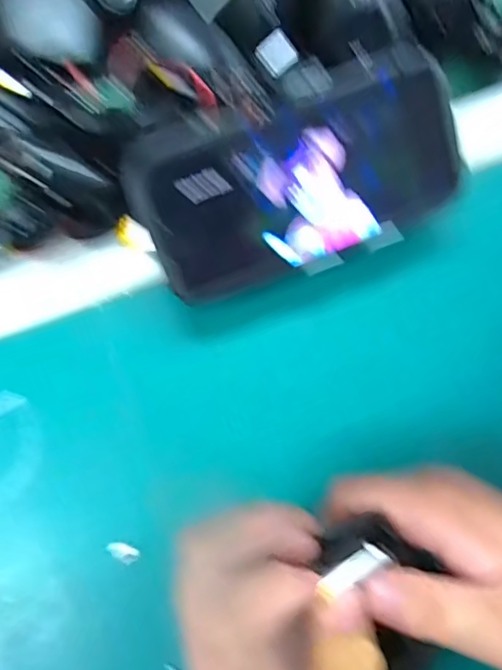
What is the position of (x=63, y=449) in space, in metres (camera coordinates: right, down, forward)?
(-0.102, 0.062, 0.284)

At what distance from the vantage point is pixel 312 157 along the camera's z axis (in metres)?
0.27

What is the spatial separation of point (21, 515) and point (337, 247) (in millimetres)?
222

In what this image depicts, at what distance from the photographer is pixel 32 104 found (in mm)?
291

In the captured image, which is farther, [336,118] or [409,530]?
[336,118]

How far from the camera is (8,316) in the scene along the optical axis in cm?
30.3

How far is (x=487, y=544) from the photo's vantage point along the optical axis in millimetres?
189

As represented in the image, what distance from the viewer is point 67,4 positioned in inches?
11.07

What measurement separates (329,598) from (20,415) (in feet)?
0.65

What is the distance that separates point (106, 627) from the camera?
26.4 centimetres

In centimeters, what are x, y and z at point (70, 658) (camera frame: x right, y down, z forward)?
(-9.0, 16.1, 26.0)

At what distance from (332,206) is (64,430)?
19.1 centimetres

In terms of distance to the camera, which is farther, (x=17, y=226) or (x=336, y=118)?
(x=17, y=226)

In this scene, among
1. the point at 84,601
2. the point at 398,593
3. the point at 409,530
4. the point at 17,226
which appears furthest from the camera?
the point at 17,226

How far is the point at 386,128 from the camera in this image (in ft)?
0.91

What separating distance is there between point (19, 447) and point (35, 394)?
0.03 m

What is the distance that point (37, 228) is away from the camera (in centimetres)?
30.0

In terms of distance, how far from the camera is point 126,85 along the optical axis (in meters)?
0.29

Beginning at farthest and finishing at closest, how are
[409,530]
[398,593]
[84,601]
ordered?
1. [84,601]
2. [409,530]
3. [398,593]

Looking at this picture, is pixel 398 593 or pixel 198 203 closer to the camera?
pixel 398 593

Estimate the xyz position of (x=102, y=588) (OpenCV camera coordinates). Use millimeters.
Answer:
(-76, 130, 268)

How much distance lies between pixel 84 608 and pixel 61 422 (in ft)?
0.31
